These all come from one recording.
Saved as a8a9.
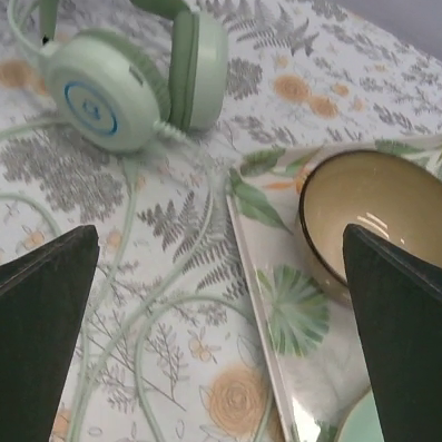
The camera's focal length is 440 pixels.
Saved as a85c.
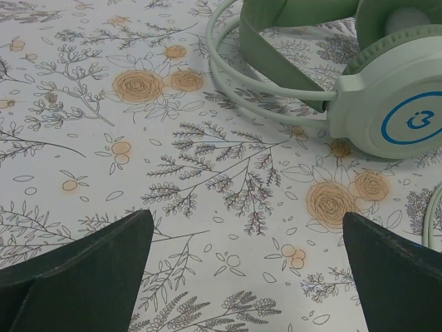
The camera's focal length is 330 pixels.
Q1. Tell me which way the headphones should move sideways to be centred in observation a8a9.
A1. right

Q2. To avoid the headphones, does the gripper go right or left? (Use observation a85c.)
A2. left

